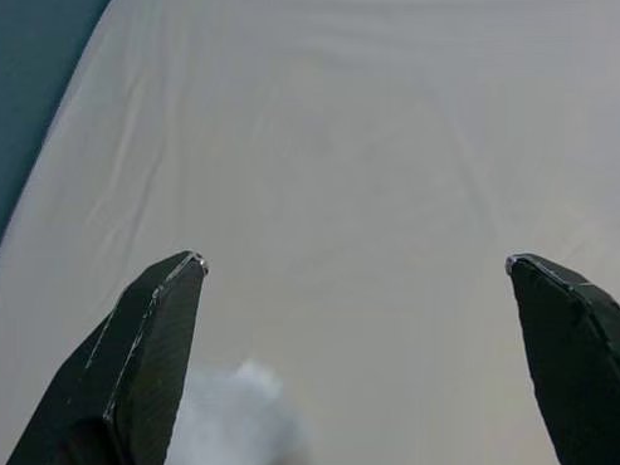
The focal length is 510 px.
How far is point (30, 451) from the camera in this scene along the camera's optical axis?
0.214 ft

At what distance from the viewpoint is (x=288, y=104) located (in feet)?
1.591

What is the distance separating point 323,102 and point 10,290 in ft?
1.003

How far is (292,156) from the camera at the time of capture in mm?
431

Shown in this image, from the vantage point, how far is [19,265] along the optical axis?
0.422 meters

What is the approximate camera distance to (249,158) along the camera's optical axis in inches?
17.44

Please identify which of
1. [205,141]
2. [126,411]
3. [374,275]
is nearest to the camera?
[126,411]

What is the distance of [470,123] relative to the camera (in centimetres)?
40.6

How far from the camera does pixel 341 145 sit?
426 mm

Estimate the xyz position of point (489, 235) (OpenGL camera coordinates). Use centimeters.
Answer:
(11.6, -0.2, -32.7)

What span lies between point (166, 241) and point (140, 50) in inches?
13.43

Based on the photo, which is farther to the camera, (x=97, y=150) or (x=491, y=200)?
(x=97, y=150)

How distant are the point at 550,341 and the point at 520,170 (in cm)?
29.7

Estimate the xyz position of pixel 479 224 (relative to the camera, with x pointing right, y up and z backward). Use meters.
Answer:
(0.112, 0.006, -0.335)

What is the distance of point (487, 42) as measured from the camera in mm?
484

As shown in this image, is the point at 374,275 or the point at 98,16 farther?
the point at 98,16

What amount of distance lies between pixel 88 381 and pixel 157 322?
14 millimetres

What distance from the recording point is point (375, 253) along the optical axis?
1.116 feet

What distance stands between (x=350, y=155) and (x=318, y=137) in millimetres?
40

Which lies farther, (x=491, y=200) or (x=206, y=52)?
(x=206, y=52)

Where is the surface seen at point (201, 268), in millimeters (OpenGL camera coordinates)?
(-24, -8, -115)

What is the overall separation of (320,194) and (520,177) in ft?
0.477

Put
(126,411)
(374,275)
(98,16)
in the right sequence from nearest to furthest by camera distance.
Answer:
(126,411), (374,275), (98,16)
